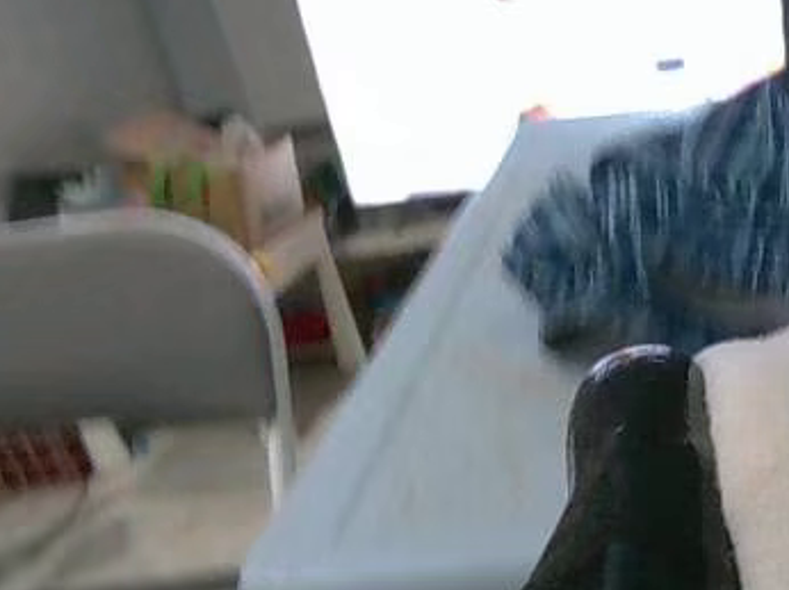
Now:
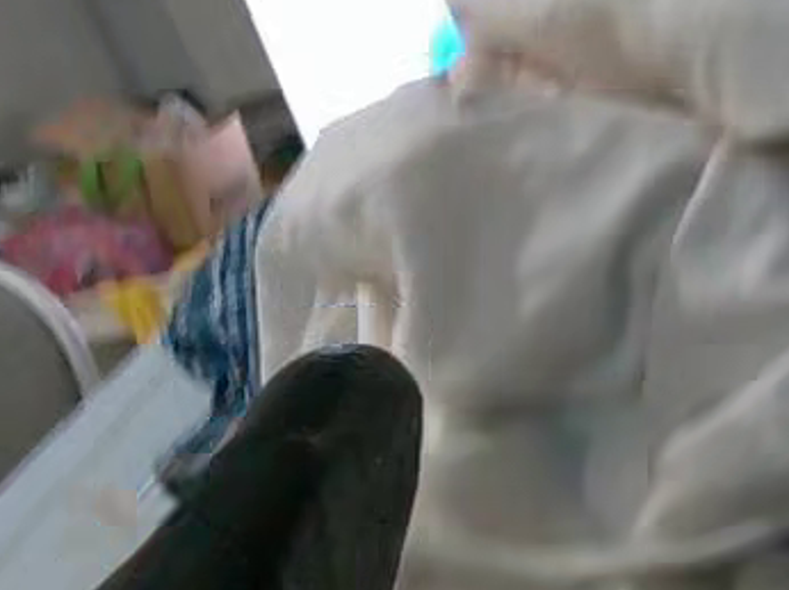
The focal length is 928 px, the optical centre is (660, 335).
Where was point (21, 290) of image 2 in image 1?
[222, 258]
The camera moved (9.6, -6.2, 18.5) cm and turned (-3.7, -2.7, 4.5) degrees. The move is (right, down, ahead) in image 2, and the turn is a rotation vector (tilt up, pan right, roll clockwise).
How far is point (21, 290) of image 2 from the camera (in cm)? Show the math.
Same point in image 1: (222, 258)
Lens distortion: small
Corrected for the turn = (222, 258) rotated by (3.7, 2.7, -4.5) degrees = (265, 232)
Shift in x = 265 − 21 = 244 px
Pixels from centre = 265 − 660 = -395 px
Depth = (focal length × move right − pixels from centre × move ahead) / shift = (928 × 9.6 − (-395) × 18.5) / 244 = (8908.8 − (-7307.5)) / 244 = 16216.3 / 244 = 66.5 cm
